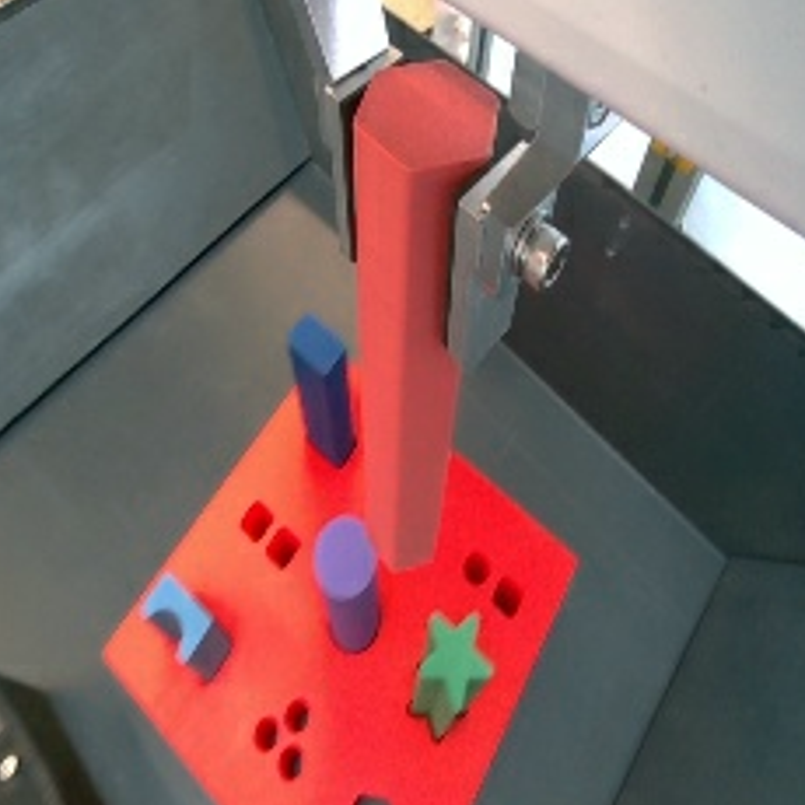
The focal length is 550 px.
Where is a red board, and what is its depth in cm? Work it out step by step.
Position in the image: (292, 729)
Edges: (166, 563), (510, 713)
Span in pixels = √((510 − 166)² + (713 − 563)²) = 375 px
Real span ≈ 24.0 cm
Distance = focal length × real span ÷ span in pixels = 550 × 24.0 ÷ 375 = 35.2 cm
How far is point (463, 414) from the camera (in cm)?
47.9
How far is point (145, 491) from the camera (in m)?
0.447
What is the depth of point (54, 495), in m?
0.444
